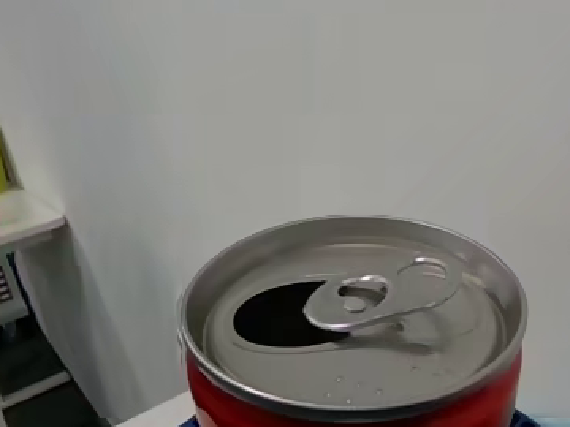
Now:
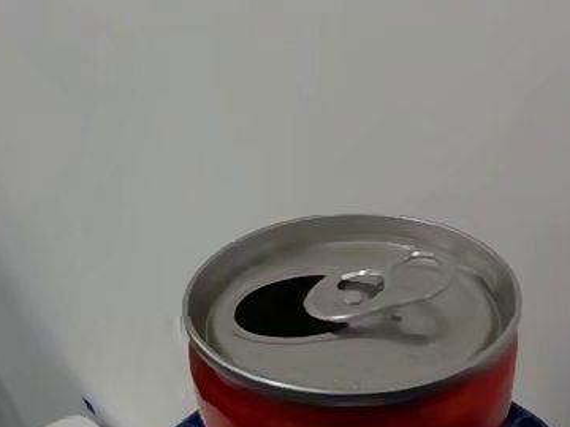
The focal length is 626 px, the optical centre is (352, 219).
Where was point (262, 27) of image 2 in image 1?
[430, 45]
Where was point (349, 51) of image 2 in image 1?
[498, 61]
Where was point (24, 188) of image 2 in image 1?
[195, 182]
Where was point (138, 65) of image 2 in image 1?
[320, 75]
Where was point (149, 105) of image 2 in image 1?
[326, 106]
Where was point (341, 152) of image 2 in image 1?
[485, 138]
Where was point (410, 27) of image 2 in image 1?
[547, 43]
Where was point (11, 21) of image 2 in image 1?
[211, 43]
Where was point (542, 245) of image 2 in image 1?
out of view
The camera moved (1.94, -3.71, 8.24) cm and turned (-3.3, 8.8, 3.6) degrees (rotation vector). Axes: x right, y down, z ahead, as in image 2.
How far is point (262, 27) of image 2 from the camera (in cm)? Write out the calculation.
In image 1: (430, 45)
Lens distortion: small
With the camera's turn undone = (430, 45) rotated by (3.3, -8.8, -3.6) degrees = (322, 5)
Parallax in x = 322 - 262 = 60 px
Pixels from centre = 322 - 352 = -30 px
Depth = (focal length · move right - pixels from centre · move ahead) / parallax = (626 · 1.94 - (-30) · 8.24) / 60 = (1214.44 - (-247.2)) / 60 = 1461.64 / 60 = 24.4 cm
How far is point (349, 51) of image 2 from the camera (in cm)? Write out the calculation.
In image 1: (498, 61)
Lens distortion: small
With the camera's turn undone = (498, 61) rotated by (3.3, -8.8, -3.6) degrees = (390, 20)
Parallax in x = 390 - 349 = 41 px
Pixels from centre = 390 - 352 = 38 px
Depth = (focal length · move right - pixels from centre · move ahead) / parallax = (626 · 1.94 - 38 · 8.24) / 41 = (1214.44 - 313.12) / 41 = 901.32 / 41 = 22.0 cm
